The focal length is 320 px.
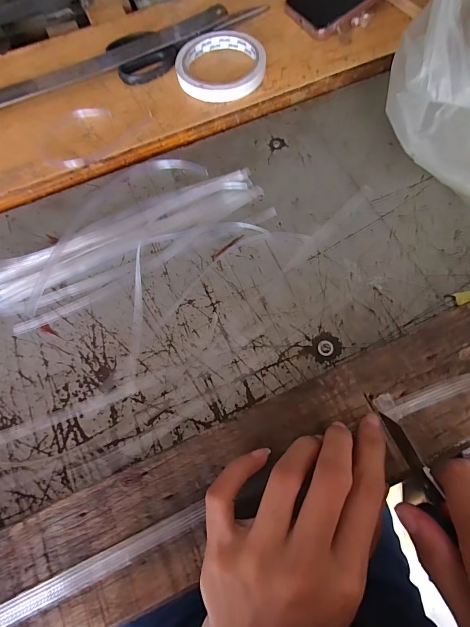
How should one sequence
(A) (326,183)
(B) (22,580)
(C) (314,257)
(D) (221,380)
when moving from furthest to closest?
(A) (326,183)
(C) (314,257)
(D) (221,380)
(B) (22,580)

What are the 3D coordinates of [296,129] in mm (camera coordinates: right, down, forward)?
(64, -189, 333)

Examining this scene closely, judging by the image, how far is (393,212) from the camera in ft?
0.966

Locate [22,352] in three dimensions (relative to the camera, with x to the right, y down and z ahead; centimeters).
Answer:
(-17.3, 3.2, 26.4)

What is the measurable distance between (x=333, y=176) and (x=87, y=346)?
0.272m

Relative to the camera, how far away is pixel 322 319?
0.856 feet

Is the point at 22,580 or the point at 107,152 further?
the point at 107,152

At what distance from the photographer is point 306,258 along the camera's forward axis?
0.923ft

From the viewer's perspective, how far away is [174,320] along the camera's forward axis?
0.267 meters

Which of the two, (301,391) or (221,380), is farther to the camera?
(221,380)

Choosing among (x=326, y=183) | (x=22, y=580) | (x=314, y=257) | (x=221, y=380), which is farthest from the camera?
(x=326, y=183)

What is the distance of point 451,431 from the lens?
0.614 feet

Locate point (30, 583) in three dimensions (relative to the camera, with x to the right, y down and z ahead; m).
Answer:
(-0.107, 0.141, 0.169)

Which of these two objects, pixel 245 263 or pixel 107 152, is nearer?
pixel 245 263

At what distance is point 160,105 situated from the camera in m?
0.342

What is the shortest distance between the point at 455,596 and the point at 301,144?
1.142ft

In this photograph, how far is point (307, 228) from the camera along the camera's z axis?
292mm

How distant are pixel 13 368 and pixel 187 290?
152 mm

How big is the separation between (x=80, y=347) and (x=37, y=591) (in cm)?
15.2

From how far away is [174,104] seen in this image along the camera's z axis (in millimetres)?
342

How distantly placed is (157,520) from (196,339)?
0.411ft

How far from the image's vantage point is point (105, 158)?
0.319 m

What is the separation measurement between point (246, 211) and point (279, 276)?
0.072 m
